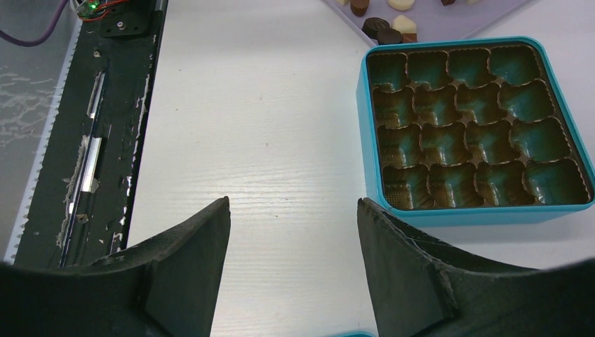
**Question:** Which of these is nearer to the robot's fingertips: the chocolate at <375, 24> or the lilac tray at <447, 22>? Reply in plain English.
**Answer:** Nearer: the chocolate

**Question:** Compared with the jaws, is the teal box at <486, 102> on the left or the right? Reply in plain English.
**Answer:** Right, as far as I can tell.

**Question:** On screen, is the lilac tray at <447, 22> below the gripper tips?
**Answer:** No.

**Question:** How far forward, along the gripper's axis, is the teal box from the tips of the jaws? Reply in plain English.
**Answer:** Approx. 17.1 cm.

